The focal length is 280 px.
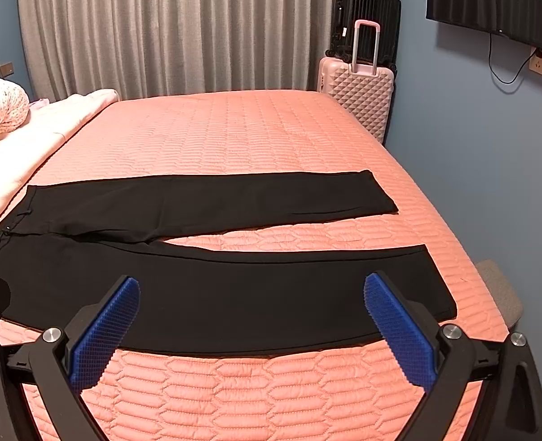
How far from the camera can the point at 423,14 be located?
0.94m

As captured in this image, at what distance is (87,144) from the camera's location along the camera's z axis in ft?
2.56

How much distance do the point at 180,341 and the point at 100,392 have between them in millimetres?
139

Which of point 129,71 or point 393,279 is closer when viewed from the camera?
point 393,279

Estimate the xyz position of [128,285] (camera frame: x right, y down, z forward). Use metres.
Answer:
(-0.058, 0.028, 0.102)

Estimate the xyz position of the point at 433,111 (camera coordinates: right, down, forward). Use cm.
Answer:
(81.1, -50.9, 110.4)

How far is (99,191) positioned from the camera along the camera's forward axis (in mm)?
571

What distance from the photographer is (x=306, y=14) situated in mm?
1326

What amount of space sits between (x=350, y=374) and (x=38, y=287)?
0.51 m

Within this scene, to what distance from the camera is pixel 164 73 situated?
146.0cm

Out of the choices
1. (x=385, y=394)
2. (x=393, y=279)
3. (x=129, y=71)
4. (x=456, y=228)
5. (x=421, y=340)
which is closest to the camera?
(x=421, y=340)

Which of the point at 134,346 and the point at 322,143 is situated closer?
the point at 134,346

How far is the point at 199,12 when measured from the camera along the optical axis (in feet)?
4.10

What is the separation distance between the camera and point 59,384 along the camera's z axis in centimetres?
4.6

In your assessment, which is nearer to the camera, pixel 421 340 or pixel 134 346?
pixel 421 340

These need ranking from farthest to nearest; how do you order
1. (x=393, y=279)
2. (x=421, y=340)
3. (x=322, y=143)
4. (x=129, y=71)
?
(x=129, y=71) → (x=322, y=143) → (x=393, y=279) → (x=421, y=340)

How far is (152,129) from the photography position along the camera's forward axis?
2.867 feet

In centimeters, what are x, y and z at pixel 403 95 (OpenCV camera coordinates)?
(77.3, -68.8, 132.7)

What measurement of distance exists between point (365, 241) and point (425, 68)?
1.16 m

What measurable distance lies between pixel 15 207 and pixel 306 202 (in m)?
0.76

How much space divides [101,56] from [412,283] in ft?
6.72

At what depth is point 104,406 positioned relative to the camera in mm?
241

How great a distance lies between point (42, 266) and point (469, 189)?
1407 mm
